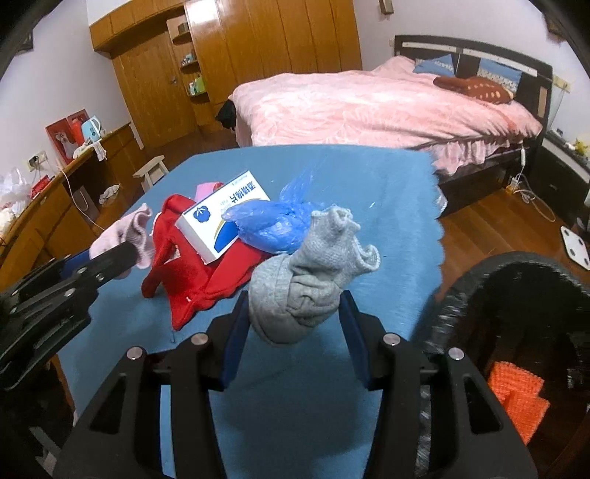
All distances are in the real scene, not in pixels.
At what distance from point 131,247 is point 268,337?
0.367 ft

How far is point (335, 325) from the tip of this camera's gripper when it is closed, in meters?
0.07

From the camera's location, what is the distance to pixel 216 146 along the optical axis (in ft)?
7.25

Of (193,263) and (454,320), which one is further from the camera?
(193,263)

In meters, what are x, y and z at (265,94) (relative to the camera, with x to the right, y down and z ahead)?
(-0.127, -0.605, 0.780)

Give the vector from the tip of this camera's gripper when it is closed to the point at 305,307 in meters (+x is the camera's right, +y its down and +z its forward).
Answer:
(0.004, -0.005, -0.023)

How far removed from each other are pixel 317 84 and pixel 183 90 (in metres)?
2.72

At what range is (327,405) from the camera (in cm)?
12.9

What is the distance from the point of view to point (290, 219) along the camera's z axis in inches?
8.21

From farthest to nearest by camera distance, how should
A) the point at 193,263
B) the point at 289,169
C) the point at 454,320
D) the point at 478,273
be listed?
the point at 289,169
the point at 193,263
the point at 478,273
the point at 454,320

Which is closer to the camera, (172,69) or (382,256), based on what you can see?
(382,256)

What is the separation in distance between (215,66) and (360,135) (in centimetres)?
271.3

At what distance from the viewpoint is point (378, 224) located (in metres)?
0.25

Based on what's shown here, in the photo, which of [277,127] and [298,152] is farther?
[277,127]

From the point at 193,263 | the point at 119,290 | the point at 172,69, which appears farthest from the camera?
the point at 172,69

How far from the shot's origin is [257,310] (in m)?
0.11

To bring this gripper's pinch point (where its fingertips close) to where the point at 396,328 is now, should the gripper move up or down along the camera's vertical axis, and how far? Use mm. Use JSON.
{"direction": "down", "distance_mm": 34}

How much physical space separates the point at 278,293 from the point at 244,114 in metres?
0.82

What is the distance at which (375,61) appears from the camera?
2.27 m

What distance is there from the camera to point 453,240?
80.2 centimetres

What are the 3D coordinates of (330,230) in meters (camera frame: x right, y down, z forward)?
(0.015, -0.005, 0.096)

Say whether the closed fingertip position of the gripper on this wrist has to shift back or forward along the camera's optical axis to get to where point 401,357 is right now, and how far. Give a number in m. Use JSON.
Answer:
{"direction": "back", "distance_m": 0.066}

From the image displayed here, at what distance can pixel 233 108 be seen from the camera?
1.44 metres

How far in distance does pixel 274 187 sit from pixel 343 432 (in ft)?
1.05

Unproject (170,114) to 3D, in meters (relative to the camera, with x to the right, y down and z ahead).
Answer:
(-1.937, -1.956, 2.673)

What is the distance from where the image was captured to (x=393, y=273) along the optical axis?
20.1 cm

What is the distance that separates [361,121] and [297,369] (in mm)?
639
